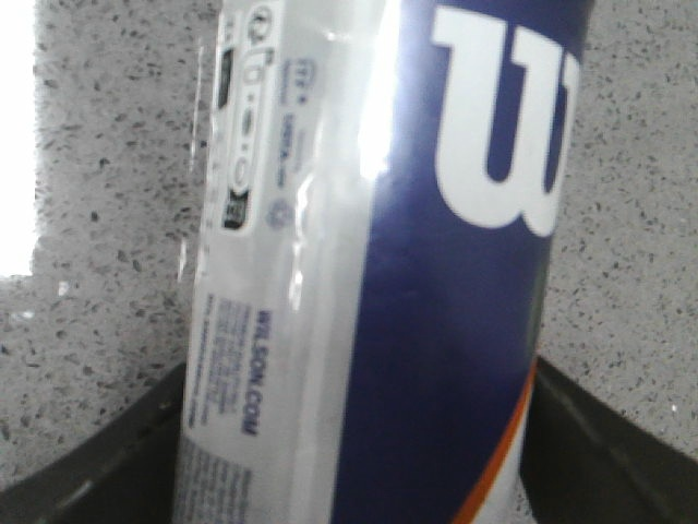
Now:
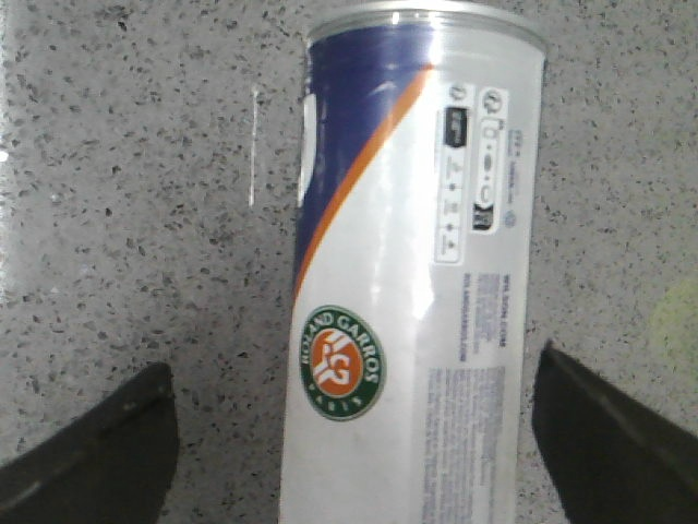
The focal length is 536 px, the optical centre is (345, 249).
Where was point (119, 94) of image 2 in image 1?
[108, 65]
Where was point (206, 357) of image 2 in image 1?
hidden
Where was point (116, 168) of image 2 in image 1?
[104, 161]
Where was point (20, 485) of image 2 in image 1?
on the gripper
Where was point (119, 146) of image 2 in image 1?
[108, 133]
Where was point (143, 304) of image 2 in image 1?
[138, 331]
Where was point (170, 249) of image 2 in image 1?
[172, 264]
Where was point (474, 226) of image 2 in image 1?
moved
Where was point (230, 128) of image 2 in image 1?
hidden
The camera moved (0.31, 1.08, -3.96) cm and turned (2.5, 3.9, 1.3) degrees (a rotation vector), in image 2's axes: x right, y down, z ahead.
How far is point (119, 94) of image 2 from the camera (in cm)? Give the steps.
In image 1: (108, 65)
Lens distortion: small
Without the rotation = (108, 65) rotated by (-2.5, -3.9, -1.3) degrees = (63, 91)
Shift in x = 63 - 119 = -56 px
Pixels from centre = 63 - 345 = -282 px
Depth = (focal length * move right - pixels from centre * move ahead) / shift = (536 * 0.31 - (-282) * (-3.96)) / (-56) = (166.16 - 1116.72) / (-56) = -950.56 / (-56) = 17.0 cm
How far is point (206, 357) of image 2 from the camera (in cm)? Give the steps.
In image 1: hidden, so can't triangulate
Depth by eye ~ 18.3 cm
